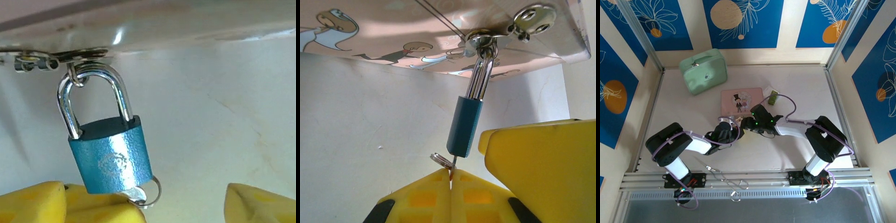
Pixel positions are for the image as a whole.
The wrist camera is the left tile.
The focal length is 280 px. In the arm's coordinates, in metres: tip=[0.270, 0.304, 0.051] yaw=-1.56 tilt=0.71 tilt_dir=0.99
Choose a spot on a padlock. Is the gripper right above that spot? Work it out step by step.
Padlock: pixel (110, 156)
Where the gripper would land: (197, 165)
Offset right in the image ≈ -0.012 m
Offset up in the image ≈ 0.013 m
Image right, in the arm's axes = (cos(yaw), sin(yaw)) = (cos(-1.56), sin(-1.56)) = (0.011, -1.000)
Image up, in the arm's axes = (-sin(yaw), cos(yaw)) = (1.000, 0.011)
Move = offset right × image right + offset up × image up = -0.012 × (0.011, -1.000) + 0.013 × (1.000, 0.011) = (0.013, 0.012) m
Target = tip + move = (0.270, 0.304) + (0.013, 0.012) = (0.283, 0.316) m
Distance to move = √(0.013² + 0.012²) = 0.018 m
Lined up (within 0.02 m)? 0.018 < 0.02, so yes
